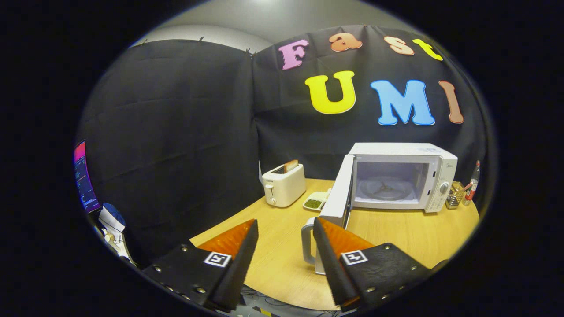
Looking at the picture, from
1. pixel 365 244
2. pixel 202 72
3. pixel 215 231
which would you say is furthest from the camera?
pixel 202 72

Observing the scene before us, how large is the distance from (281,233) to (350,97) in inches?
33.56

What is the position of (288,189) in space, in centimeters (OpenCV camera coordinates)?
(0.9, 12.4, 59.7)

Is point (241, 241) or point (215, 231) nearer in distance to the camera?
point (241, 241)

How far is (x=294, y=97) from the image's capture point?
882 millimetres

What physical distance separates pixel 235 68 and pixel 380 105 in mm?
1030

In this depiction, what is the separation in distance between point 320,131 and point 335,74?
17.83 inches

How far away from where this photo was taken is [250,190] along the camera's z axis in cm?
103.4

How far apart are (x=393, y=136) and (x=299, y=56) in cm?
89.2

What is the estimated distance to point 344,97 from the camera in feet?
2.36

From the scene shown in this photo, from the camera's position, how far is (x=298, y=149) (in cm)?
97.0

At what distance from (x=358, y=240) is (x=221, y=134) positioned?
0.91 m

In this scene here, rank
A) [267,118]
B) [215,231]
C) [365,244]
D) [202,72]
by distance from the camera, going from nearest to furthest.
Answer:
[365,244], [215,231], [202,72], [267,118]

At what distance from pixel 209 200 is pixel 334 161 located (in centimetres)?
82.3

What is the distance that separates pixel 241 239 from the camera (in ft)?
0.32

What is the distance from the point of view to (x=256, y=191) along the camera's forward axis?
108.0 centimetres

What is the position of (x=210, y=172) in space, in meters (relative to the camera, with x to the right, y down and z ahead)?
(-0.454, 0.059, 0.786)

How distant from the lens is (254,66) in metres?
0.93

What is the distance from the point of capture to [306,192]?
29.14 inches

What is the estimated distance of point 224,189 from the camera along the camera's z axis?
861 mm

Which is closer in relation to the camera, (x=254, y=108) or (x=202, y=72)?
(x=202, y=72)

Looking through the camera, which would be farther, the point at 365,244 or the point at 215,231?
the point at 215,231

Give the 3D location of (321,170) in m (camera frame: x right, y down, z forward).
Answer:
(0.229, 0.048, 0.920)
